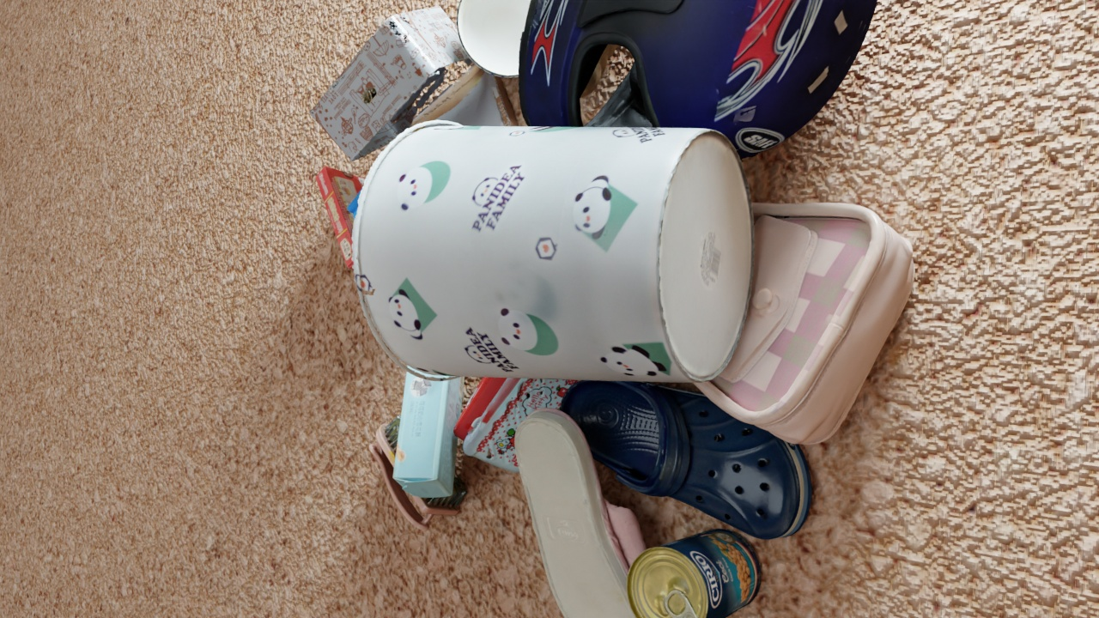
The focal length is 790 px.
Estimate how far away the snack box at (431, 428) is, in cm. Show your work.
Endpoints: (434, 380), (423, 498)
Physical size ≈ 13.3 cm
Apparent size = √((434 − 423)² + (498 − 380)²) = 119 px
Depth = focal length × physical size ÷ apparent size = 790 × 13.3 ÷ 119 = 88.3 cm
